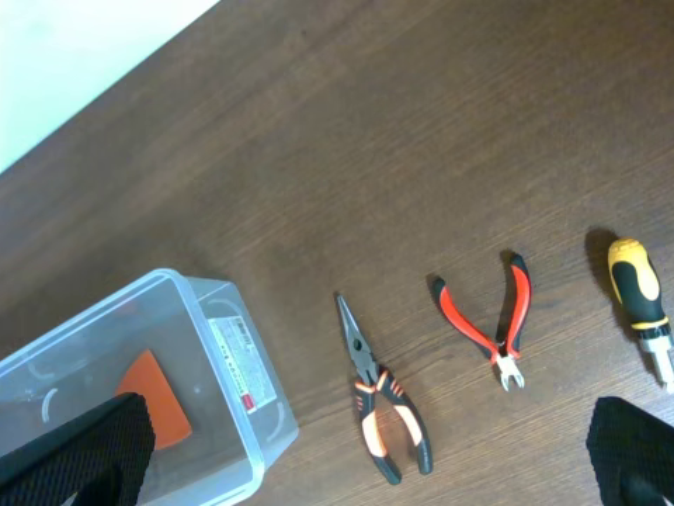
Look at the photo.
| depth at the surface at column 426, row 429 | 38.1 cm. |
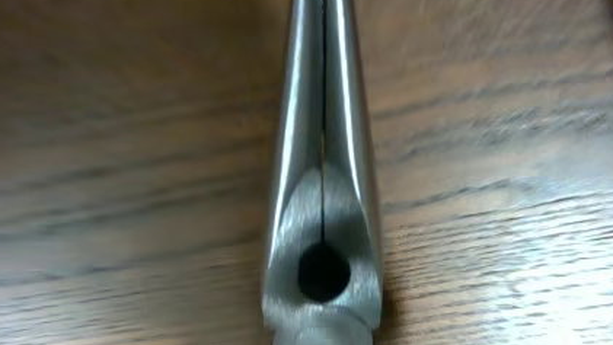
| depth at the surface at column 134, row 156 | 8.9 cm. |
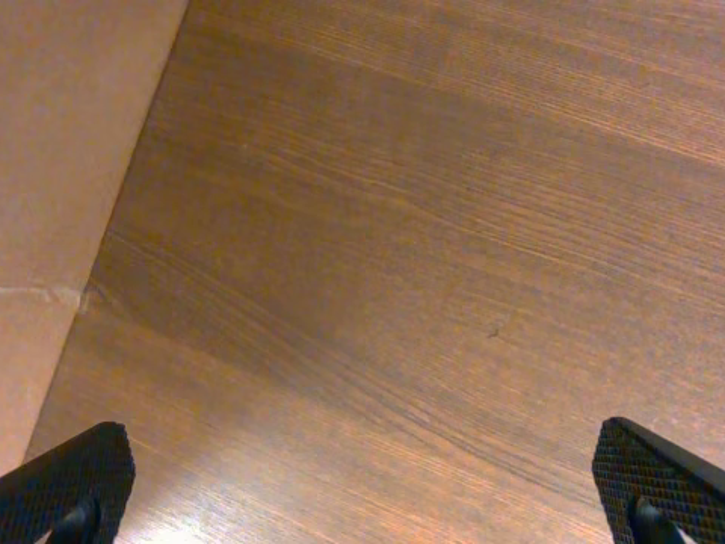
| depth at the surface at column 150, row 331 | 43.9 cm. |
